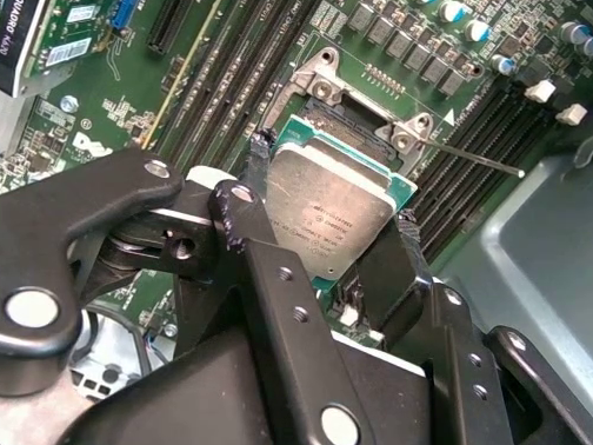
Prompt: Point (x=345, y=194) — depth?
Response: ~145 mm.

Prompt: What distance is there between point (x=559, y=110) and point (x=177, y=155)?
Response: ~178 mm.

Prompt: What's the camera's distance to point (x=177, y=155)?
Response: ~229 mm.

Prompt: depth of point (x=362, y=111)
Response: ~222 mm.

